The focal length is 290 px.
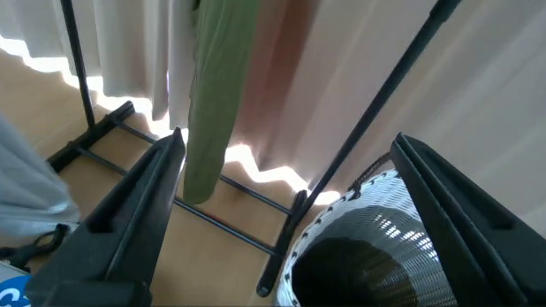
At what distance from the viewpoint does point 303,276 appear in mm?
816

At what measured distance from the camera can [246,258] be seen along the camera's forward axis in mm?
826

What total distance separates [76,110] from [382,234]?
3.472 ft

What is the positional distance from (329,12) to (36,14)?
3.041 feet

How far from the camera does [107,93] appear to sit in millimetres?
1065

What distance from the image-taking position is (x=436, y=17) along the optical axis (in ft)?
1.360

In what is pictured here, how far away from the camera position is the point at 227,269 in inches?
31.32

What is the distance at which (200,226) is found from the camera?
84.8 cm

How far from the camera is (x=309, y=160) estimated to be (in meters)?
1.051

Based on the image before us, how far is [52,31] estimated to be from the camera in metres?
0.956

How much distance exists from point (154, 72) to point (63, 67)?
412mm

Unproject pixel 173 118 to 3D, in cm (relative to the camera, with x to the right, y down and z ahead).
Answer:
(-36.0, -12.4, 104.2)

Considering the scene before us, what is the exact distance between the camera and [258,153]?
42.41 inches

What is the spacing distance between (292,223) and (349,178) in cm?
30.1

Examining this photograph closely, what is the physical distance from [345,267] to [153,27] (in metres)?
0.891

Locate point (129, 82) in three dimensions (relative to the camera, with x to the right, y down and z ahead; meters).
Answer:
(-0.494, -0.243, 0.985)

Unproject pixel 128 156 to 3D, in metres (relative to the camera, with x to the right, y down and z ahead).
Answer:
(-0.467, 0.009, 0.925)

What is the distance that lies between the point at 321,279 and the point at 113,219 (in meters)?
0.820
